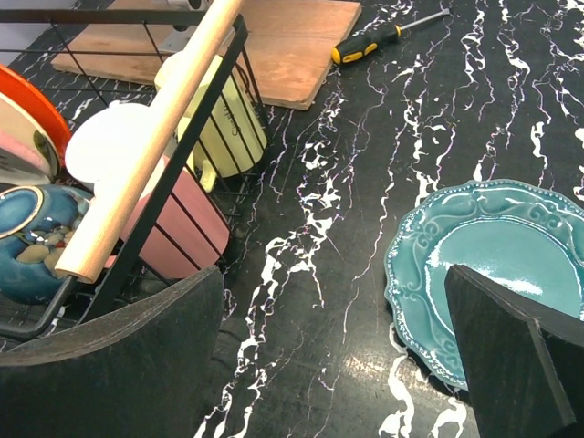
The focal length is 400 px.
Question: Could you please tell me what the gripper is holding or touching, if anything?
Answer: The gripper doesn't appear to be holding anything.

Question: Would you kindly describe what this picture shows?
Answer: A gripper's two dark fingers reach over a black marble-patterned surface with a teal plate on the right, a black wire rack of cups and dishes on the left, and a wooden board and a screwdriver at the top.

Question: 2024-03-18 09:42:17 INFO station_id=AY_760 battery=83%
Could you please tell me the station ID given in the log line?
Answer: AY_760

Question: I want to know the distance between the gripper fingertips and the teal plate @ 501,265. Answer in cm.
Answer: 25.6

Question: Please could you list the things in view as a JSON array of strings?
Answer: ["teal plate", "black wire dish rack with a wooden handle", "pink cup", "yellow-green cup", "blue mug with raised decoration", "orange-red dish", "wooden board", "yellow and black screwdriver", "gripper fingers"]

